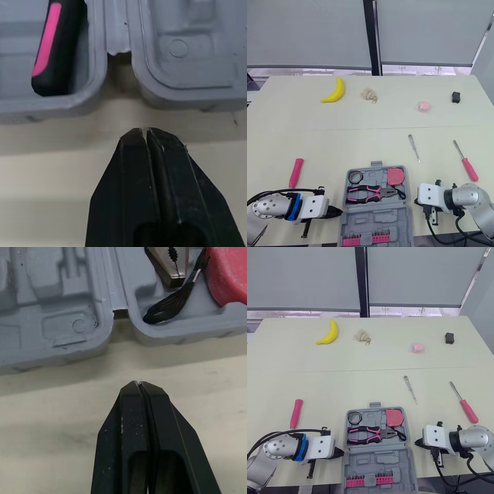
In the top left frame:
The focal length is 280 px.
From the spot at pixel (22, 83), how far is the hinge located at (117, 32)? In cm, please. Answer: 4.2
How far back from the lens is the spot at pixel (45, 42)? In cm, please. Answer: 9.6
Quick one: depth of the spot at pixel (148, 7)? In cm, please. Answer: 9.8
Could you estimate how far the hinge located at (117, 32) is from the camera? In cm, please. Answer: 9.6
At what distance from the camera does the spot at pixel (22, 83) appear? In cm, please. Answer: 10.6
